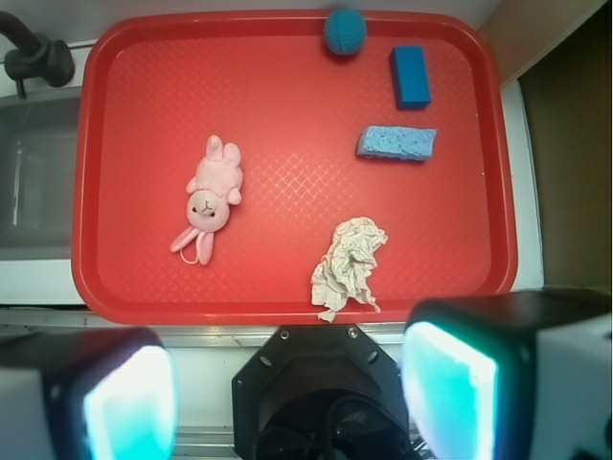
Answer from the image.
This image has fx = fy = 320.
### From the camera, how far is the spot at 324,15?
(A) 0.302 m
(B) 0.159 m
A

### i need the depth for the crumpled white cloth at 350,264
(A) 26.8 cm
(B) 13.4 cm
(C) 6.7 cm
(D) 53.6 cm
A

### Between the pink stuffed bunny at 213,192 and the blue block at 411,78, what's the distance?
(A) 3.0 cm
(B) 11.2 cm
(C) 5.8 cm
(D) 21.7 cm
D

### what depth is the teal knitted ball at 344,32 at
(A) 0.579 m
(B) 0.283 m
B

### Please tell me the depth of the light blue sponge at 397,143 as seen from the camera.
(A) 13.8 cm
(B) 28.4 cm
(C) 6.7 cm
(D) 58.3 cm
B

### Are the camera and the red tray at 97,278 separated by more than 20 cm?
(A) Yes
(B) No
A

